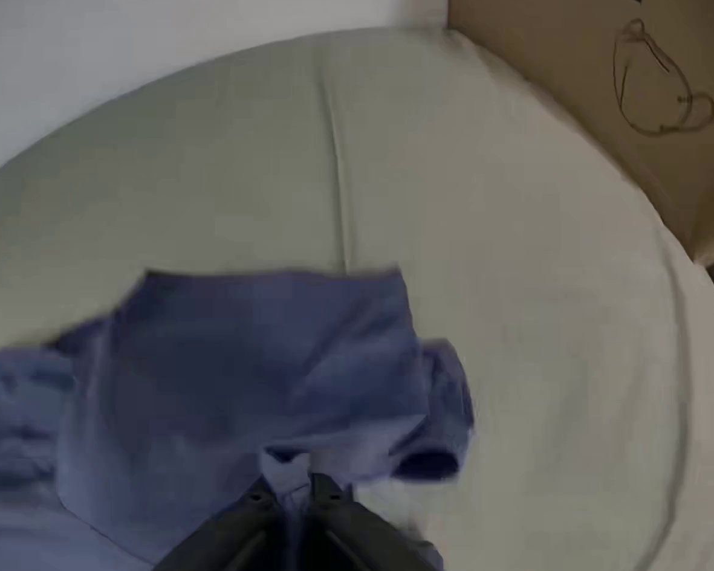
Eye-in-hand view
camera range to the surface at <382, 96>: 335 millimetres
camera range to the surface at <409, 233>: 232 millimetres
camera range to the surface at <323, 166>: 271 millimetres
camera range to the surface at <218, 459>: 155 millimetres
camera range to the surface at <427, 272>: 215 millimetres
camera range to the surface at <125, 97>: 413 millimetres
